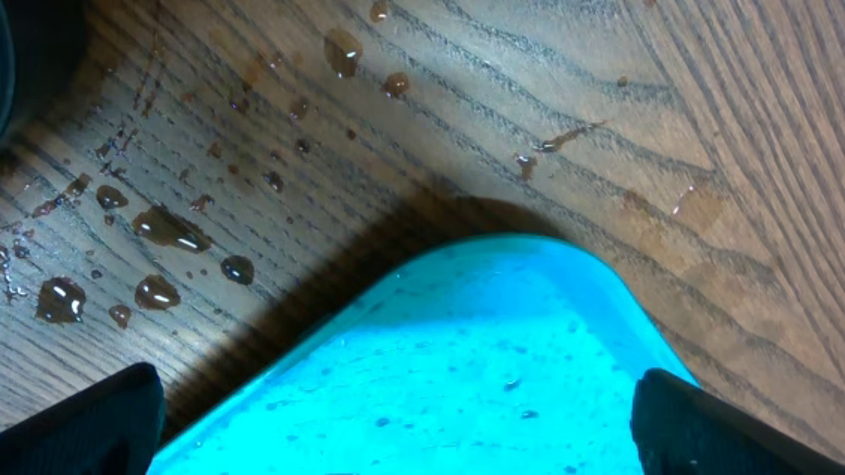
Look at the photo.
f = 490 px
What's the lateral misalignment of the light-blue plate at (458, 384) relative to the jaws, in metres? right: 0.02 m
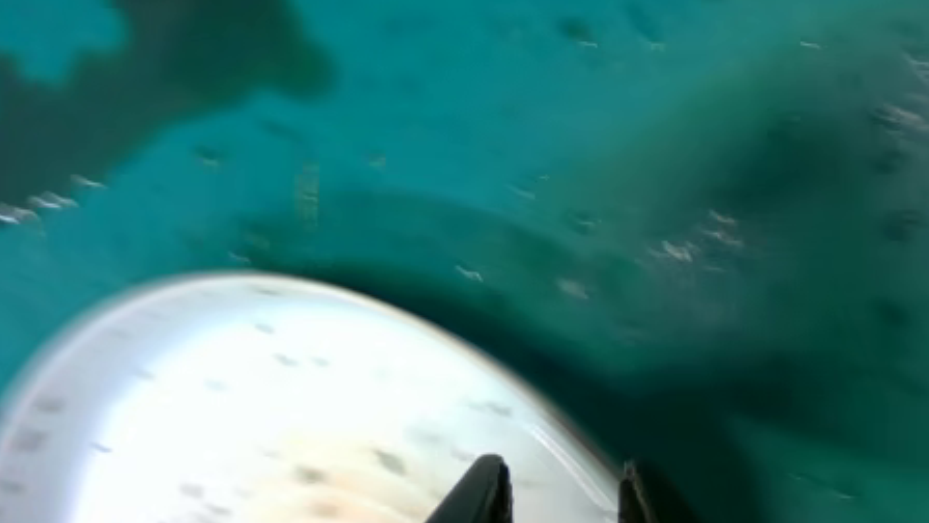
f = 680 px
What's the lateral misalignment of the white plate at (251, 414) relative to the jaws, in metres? left: 0.06 m
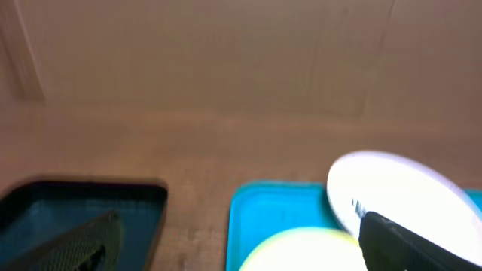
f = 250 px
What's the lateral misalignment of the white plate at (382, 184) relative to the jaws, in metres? right: 0.21 m
